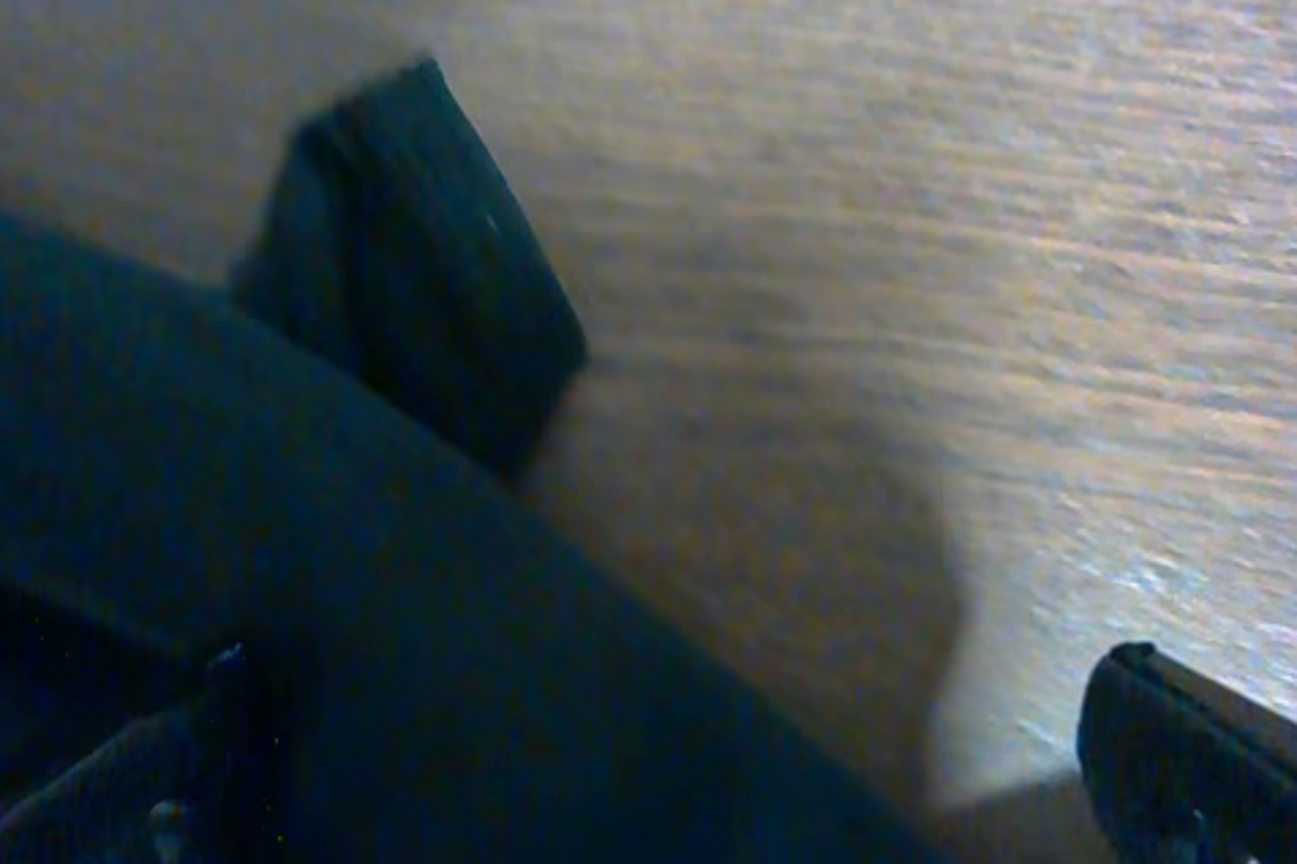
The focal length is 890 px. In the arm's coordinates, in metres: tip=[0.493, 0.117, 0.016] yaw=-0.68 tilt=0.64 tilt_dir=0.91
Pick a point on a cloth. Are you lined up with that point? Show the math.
Cloth: pixel (170, 456)
Going straight down, the gripper lands at: (674, 675)
Error right in the picture ≈ -0.064 m
Error up in the picture ≈ 0.027 m
Picture right, in the arm's axes = (cos(yaw), sin(yaw)) = (cos(-0.68), sin(-0.68)) = (0.778, -0.629)
Picture up, in the arm's axes = (-sin(yaw), cos(yaw)) = (0.629, 0.778)
Move = error right * picture right + error up * picture up = -0.064 * (0.778, -0.629) + 0.027 * (0.629, 0.778) = (-0.033, 0.061) m
Target = tip + move = (0.493, 0.117) + (-0.033, 0.061) = (0.460, 0.178) m
Distance to move = sqrt((-0.033)^2 + 0.061^2) = 0.069 m
Lined up (within 0.02 m)? 0.069 >= 0.02, so no
